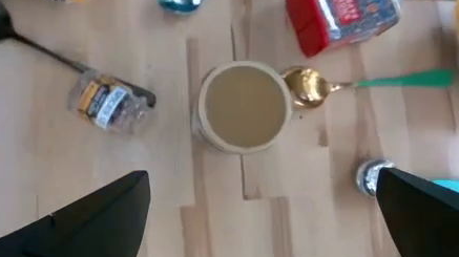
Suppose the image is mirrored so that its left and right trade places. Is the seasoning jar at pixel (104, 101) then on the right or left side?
right
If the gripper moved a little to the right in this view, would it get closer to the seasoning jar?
no
